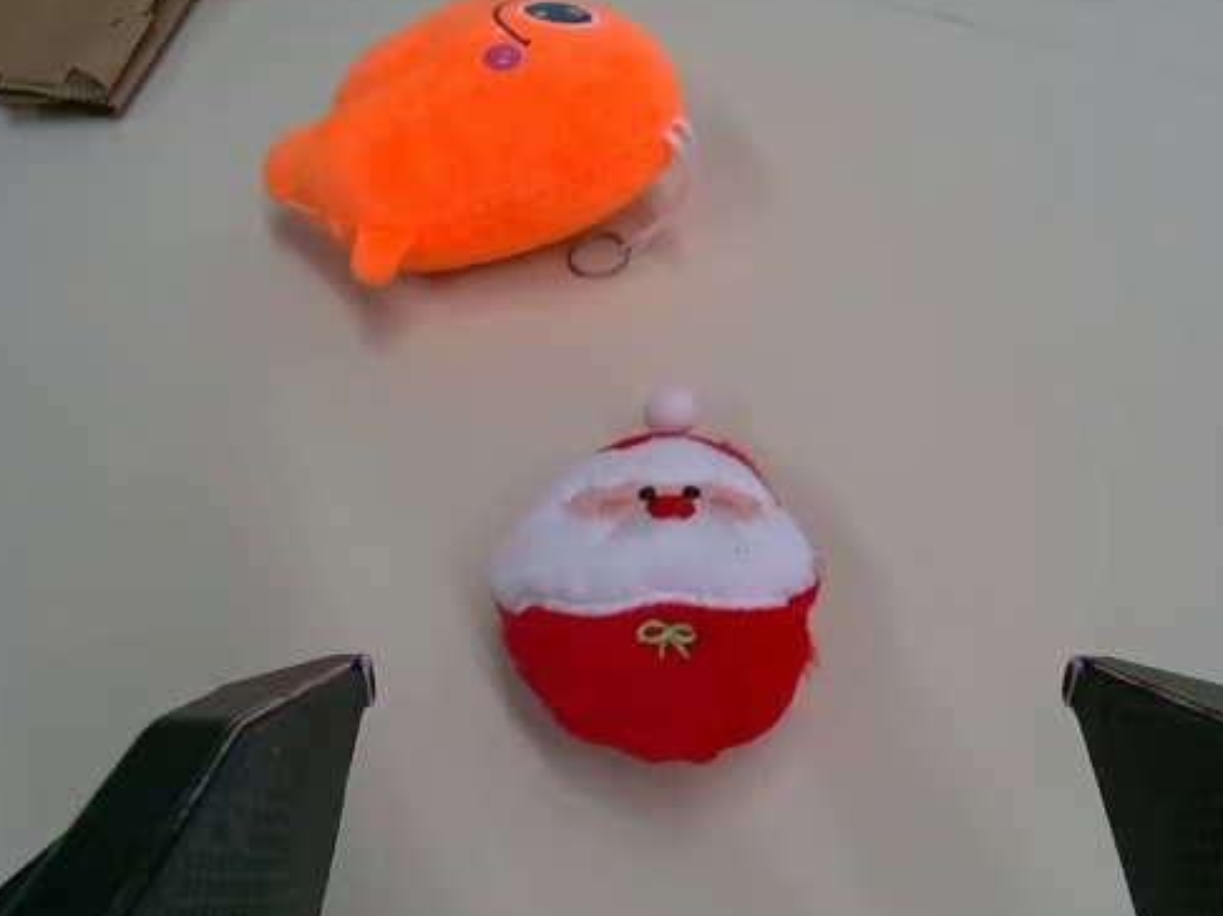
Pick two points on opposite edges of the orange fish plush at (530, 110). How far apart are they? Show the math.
Physical size ≈ 9.8 cm
Edge pixels: (317, 225), (656, 43)
Apparent size = √((656 - 317)² + (225 - 43)²) = 385 px
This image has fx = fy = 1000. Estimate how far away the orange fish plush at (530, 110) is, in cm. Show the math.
Depth = focal length · physical size / apparent size = 1000 · 9.8 / 385 = 25.5 cm
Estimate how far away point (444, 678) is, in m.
0.211
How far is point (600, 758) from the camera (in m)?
0.202
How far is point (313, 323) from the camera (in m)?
0.268
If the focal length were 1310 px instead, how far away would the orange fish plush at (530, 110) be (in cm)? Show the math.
Depth = focal length · physical size / apparent size = 1310 · 9.8 / 385 = 33.3 cm
